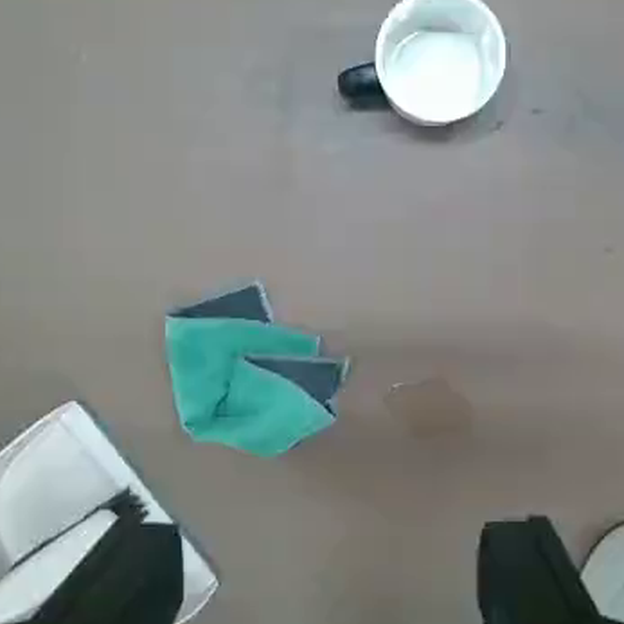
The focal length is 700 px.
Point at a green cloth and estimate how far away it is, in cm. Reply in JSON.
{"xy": [232, 403], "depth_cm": 62.2}
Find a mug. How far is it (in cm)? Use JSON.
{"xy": [439, 49], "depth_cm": 57.7}
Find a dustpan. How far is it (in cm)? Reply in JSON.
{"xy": [60, 468], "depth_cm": 64.5}
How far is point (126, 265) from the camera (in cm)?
61.7
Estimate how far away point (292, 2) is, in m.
0.579
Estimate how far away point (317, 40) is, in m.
0.585
